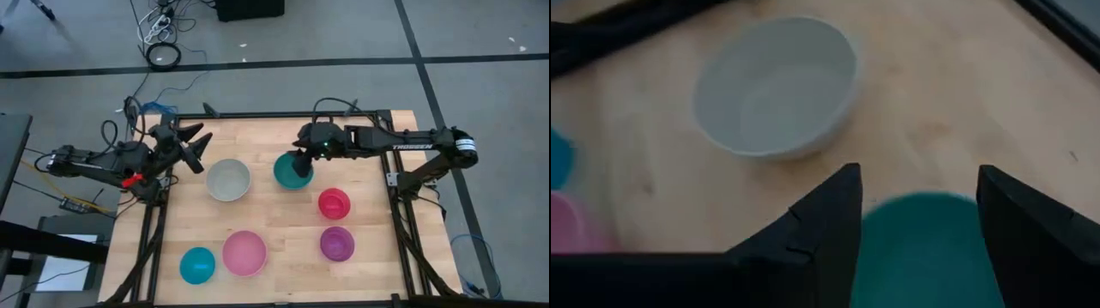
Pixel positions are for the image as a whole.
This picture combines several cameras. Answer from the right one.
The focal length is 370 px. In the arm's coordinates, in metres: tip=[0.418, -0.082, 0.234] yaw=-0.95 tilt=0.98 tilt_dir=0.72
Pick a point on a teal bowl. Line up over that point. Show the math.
Teal bowl: pixel (922, 253)
Going straight down, the gripper lands at: (931, 302)
Offset right in the image ≈ -0.005 m
Offset up in the image ≈ 0.036 m
Image right, in the arm's axes = (cos(yaw), sin(yaw)) = (cos(-0.95), sin(-0.95)) = (0.582, -0.813)
Image up, in the arm's axes = (-sin(yaw), cos(yaw)) = (0.813, 0.582)
Move = offset right × image right + offset up × image up = -0.005 × (0.582, -0.813) + 0.036 × (0.813, 0.582) = (0.026, 0.025) m
New position = tip + move = (0.418, -0.082) + (0.026, 0.025) = (0.444, -0.057) m
Distance to move = √(0.026² + 0.025²) = 0.036 m
Lined up before moving (within 0.02 m)? 0.036 ≥ 0.02, so no
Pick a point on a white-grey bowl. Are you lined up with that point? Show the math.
White-grey bowl: pixel (777, 87)
Going straight down, the gripper lands at: (931, 302)
Offset right in the image ≈ -0.168 m
Offset up in the image ≈ 0.238 m
Image right, in the arm's axes = (cos(yaw), sin(yaw)) = (cos(-0.95), sin(-0.95)) = (0.582, -0.813)
Image up, in the arm's axes = (-sin(yaw), cos(yaw)) = (0.813, 0.582)
Move = offset right × image right + offset up × image up = -0.168 × (0.582, -0.813) + 0.238 × (0.813, 0.582) = (0.096, 0.275) m
New position = tip + move = (0.418, -0.082) + (0.096, 0.275) = (0.514, 0.193) m
Distance to move = √(0.096² + 0.275²) = 0.291 m
Lined up (within 0.02 m)? 0.291 ≥ 0.02, so no
